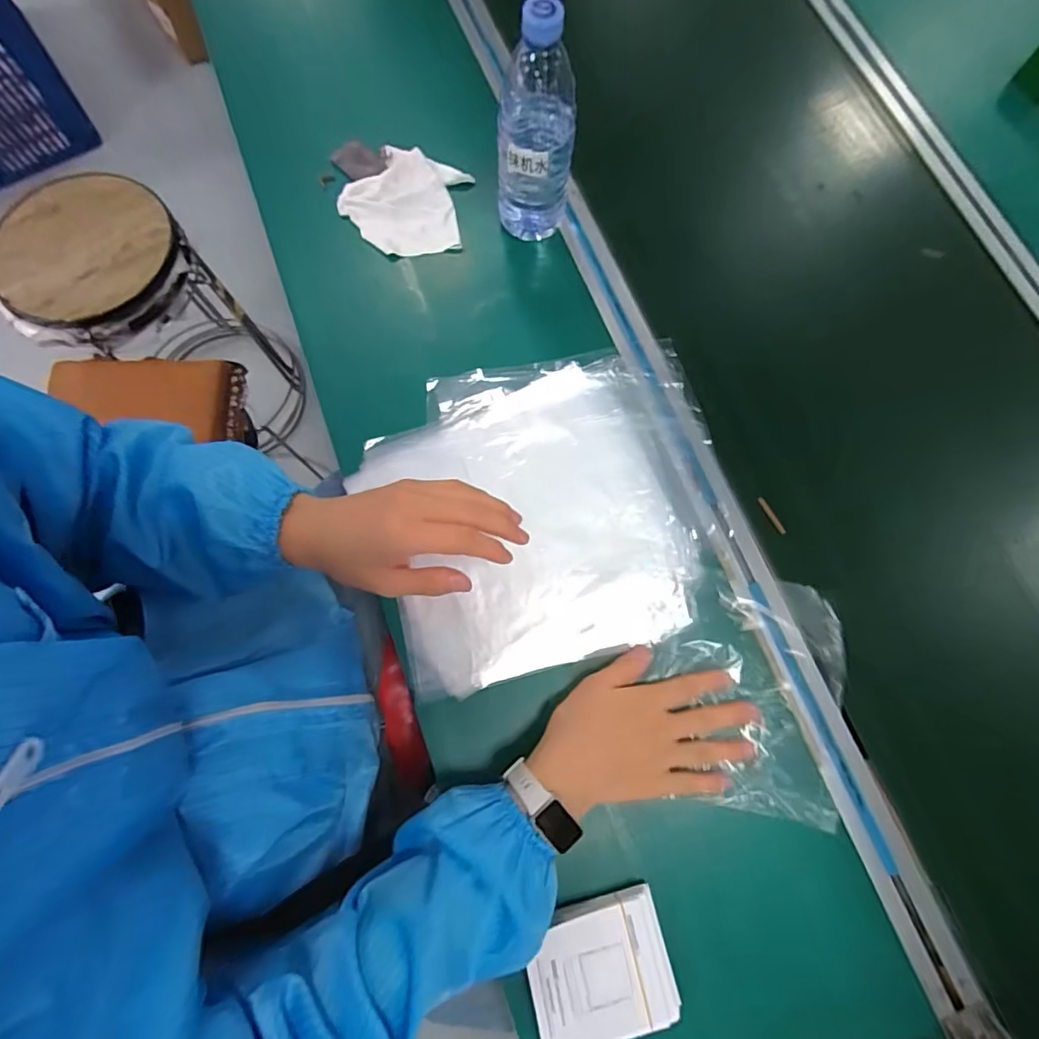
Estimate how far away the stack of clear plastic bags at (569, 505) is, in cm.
49.4
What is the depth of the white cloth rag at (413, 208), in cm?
57.6
